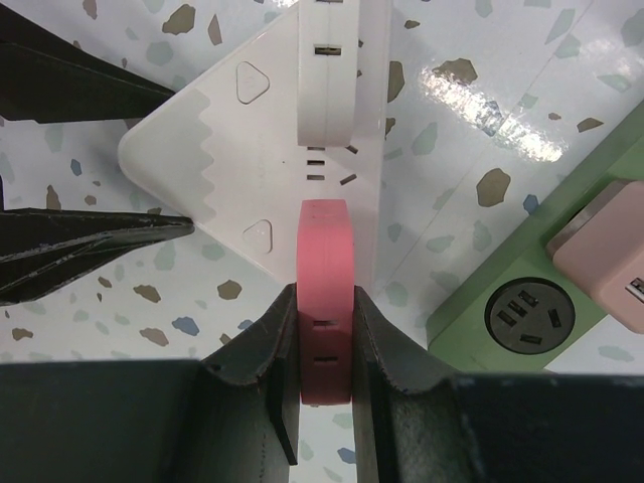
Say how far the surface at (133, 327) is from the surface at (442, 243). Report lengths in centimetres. 20.4cm
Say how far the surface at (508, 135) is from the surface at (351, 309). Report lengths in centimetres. 12.4cm
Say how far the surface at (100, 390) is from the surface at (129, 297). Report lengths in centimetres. 24.7cm
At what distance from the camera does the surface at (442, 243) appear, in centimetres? 20.3cm
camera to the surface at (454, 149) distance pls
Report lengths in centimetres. 18.9cm
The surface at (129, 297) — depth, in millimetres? 254mm
